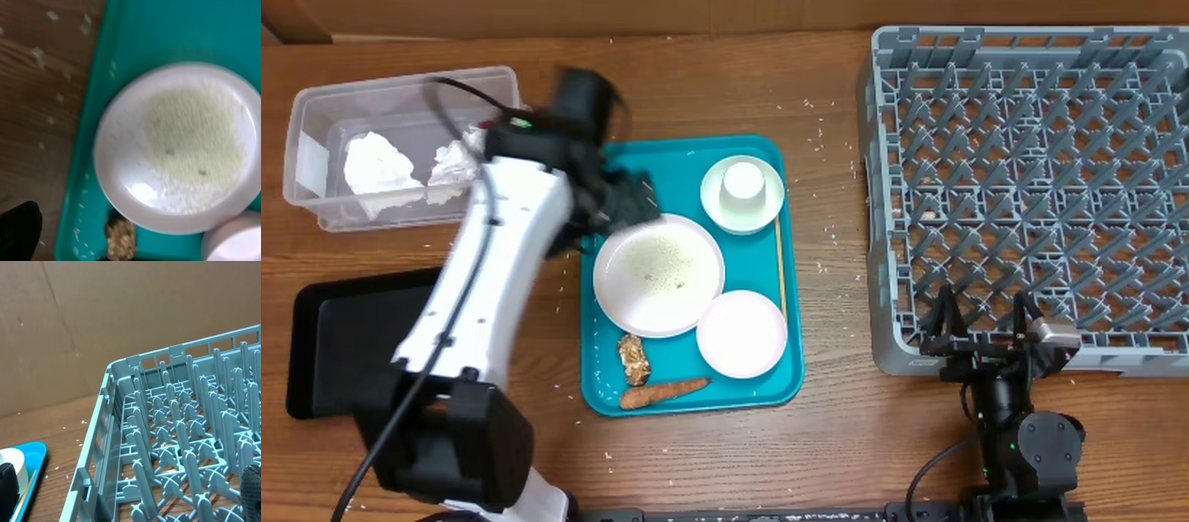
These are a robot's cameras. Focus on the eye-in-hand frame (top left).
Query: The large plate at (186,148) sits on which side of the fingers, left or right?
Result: right
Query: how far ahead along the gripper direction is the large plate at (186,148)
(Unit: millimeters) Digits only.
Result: 143
